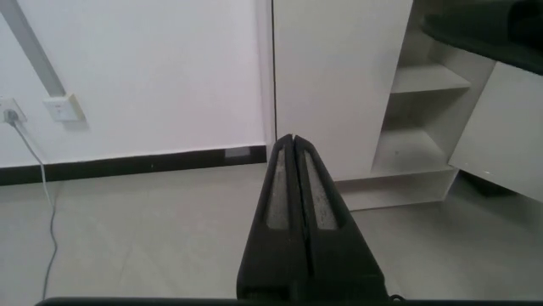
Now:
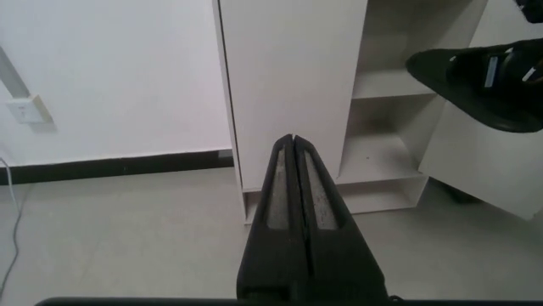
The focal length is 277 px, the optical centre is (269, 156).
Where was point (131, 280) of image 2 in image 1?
[169, 273]
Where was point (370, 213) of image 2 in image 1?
[397, 207]
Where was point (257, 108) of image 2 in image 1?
[300, 103]
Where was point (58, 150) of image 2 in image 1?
[89, 148]
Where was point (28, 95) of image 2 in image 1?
[64, 94]
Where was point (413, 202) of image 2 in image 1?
[441, 196]
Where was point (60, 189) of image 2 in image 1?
[91, 187]
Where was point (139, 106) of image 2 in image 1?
[171, 104]
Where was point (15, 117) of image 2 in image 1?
[51, 116]
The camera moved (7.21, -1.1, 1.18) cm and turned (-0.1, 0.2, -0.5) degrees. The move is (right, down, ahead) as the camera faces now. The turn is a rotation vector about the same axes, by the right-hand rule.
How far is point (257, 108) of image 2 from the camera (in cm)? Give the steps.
Match in image 1: (300, 103)
Lens distortion: small
With the camera's turn undone = (300, 103) rotated by (0.1, -0.2, 0.5) degrees = (299, 103)
Parallax in x = 299 - 257 = 42 px
Pixels from centre = 299 - 269 = 30 px
Depth = (focal length · move right - pixels from centre · move ahead) / parallax = (277 · 7.21 - 30 · 1.18) / 42 = (1997.17 - 35.4) / 42 = 1961.77 / 42 = 46.7 cm
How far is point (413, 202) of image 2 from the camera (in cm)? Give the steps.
Match in image 1: (441, 196)
Lens distortion: small
With the camera's turn undone = (441, 196) rotated by (0.1, -0.2, 0.5) degrees = (439, 197)
Parallax in x = 439 - 413 = 26 px
Pixels from centre = 439 - 269 = 170 px
Depth = (focal length · move right - pixels from centre · move ahead) / parallax = (277 · 7.21 - 170 · 1.18) / 26 = (1997.17 - 200.6) / 26 = 1796.57 / 26 = 69.1 cm
